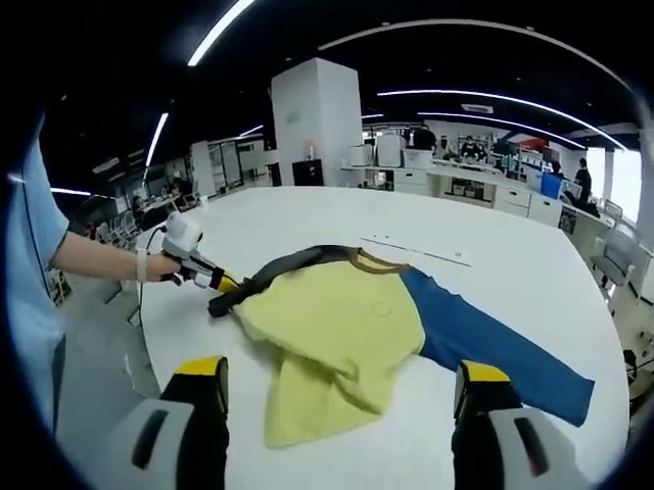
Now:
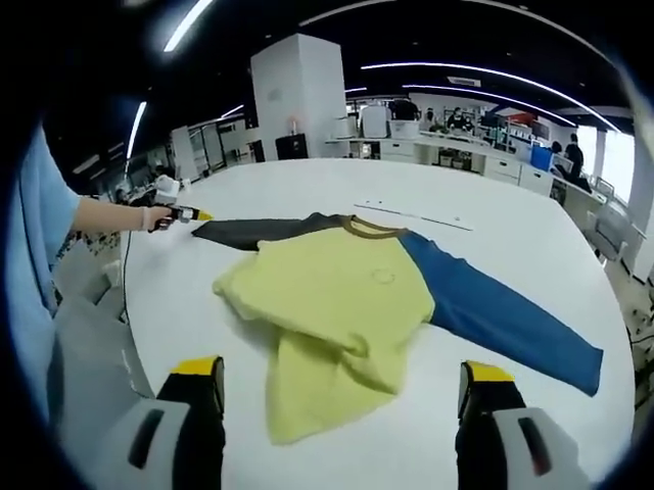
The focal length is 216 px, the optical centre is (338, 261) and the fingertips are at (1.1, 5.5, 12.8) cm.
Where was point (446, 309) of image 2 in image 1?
[435, 342]
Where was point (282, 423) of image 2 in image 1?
[278, 431]
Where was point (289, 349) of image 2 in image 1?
[290, 368]
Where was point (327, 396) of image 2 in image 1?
[320, 411]
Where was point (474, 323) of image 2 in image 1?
[462, 355]
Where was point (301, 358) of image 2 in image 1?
[300, 377]
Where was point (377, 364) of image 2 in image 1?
[365, 388]
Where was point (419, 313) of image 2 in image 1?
[409, 345]
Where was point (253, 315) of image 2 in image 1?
[261, 337]
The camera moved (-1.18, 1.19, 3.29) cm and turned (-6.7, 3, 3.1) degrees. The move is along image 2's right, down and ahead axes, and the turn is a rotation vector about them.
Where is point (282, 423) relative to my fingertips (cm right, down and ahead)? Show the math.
Same point in image 1: (278, 431)
Lens distortion: too large to triangulate
Depth ≈ 15.3 cm
Right of the camera ≈ -5.1 cm
Down from the camera ≈ 15.0 cm
Offset = (right, down, depth) − fingertips = (-5.1, 15.0, 15.3) − (1.1, 5.5, 12.8) = (-6.2, 9.5, 2.5) cm
Between the fingers? no
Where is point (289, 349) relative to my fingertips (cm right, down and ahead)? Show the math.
Same point in image 1: (290, 368)
Lens distortion: small
Without the rotation = (290, 368) rotated by (6.7, -3, -3.1) degrees = (286, 342)
Shift in y = 342 − 349 = -7 px, too small to triangulate
Depth ≈ 20.8 cm
Right of the camera ≈ -5.0 cm
Down from the camera ≈ 9.2 cm
Offset = (right, down, depth) − fingertips = (-5.0, 9.2, 20.8) − (1.1, 5.5, 12.8) = (-6.1, 3.7, 8.0) cm
Between the fingers? no
